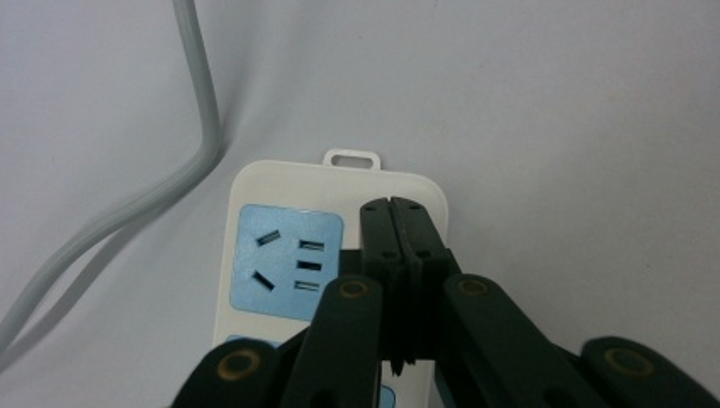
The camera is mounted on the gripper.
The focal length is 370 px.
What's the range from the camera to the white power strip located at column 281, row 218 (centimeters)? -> 11.6cm
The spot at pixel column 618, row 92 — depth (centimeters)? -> 12.9cm
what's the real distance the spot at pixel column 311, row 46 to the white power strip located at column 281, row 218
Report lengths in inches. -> 2.9in
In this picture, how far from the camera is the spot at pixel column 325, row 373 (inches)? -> 2.0in
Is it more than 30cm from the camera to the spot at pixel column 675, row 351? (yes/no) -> no
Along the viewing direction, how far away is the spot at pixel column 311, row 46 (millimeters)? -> 146mm
